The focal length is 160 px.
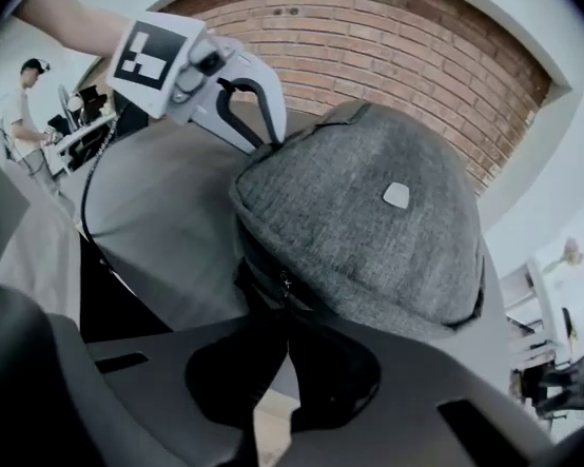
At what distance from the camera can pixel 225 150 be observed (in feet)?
1.02

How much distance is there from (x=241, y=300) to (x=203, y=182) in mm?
200

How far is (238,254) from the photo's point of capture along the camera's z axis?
0.17 m

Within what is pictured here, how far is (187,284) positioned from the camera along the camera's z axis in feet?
0.46

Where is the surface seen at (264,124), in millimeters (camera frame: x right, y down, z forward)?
(-88, -344, 440)

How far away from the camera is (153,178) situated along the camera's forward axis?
0.23 m

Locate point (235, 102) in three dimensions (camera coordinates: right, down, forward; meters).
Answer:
(-0.285, -0.665, 0.645)

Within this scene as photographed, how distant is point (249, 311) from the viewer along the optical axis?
0.13 metres

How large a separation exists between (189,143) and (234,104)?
49.1 cm

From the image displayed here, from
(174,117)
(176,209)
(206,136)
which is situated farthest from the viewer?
(206,136)

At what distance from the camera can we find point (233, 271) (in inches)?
6.09

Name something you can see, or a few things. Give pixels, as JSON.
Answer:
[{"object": "small slider", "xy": [287, 284]}, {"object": "person", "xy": [21, 96]}]

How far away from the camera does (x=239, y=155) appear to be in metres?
0.30

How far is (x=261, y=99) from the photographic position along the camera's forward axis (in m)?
0.13

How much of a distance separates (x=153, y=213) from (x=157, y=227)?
3.2 cm

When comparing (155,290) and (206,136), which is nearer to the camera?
(155,290)

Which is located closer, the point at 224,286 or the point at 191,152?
the point at 224,286
